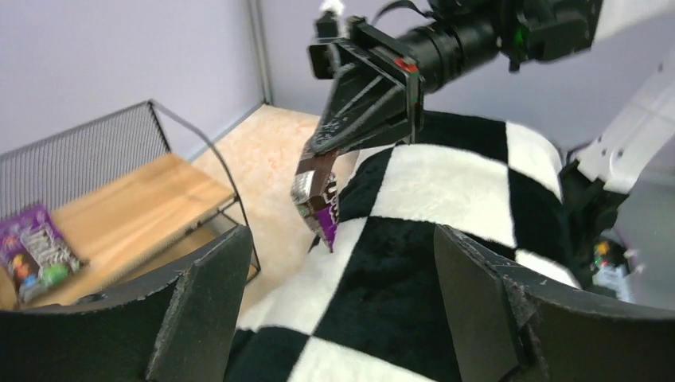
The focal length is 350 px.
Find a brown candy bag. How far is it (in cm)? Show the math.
Pixel: (315, 183)
Endpoints: (291, 197), (337, 196)
Apparent size = sqrt((337 - 291)**2 + (197 - 196)**2) = 46 px
Real size ~ 3.2 cm
Depth = focal length * real size / apparent size = 350 * 3.2 / 46 = 24.3 cm
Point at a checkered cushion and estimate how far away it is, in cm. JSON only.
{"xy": [350, 324], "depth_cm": 30.4}
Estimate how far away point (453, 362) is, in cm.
26.6
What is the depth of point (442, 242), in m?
0.141
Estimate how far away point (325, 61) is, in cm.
35.3
